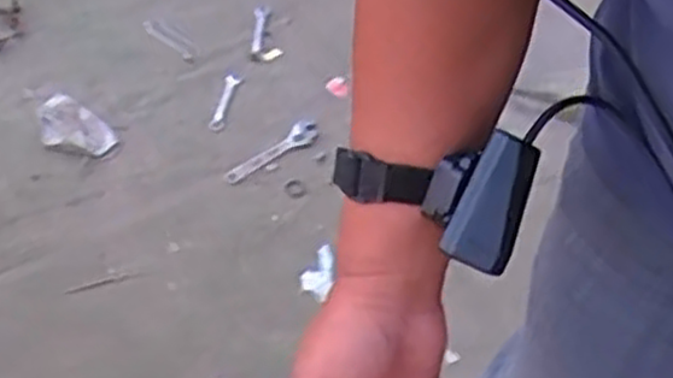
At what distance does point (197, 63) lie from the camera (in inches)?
59.95

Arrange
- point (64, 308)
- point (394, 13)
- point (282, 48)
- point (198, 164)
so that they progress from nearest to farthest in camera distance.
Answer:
point (394, 13), point (64, 308), point (198, 164), point (282, 48)

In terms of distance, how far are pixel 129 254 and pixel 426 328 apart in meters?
0.90

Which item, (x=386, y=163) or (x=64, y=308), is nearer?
(x=386, y=163)

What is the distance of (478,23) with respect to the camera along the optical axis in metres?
0.44

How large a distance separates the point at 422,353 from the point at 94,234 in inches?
36.56

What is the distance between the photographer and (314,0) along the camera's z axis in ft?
5.34

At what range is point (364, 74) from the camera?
45.2cm

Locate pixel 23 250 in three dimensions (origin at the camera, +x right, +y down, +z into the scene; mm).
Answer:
(-469, 93, 1294)

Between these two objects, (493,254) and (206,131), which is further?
(206,131)

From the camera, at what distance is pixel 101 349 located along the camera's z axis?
1240 millimetres

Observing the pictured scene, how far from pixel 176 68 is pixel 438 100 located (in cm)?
112.2

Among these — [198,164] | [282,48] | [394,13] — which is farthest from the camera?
[282,48]

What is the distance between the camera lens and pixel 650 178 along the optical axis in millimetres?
484

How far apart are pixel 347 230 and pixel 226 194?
92.4cm

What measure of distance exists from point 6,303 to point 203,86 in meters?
0.49

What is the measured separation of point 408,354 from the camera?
1.614 feet

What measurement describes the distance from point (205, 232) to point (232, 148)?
0.17 metres

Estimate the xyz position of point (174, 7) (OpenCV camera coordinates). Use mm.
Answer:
(-297, -332, 1577)

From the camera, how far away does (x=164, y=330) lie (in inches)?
49.69

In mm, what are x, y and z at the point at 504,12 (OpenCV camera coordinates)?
(84, -89, 440)

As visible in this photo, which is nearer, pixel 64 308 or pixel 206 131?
pixel 64 308

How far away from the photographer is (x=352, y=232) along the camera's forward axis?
469 mm
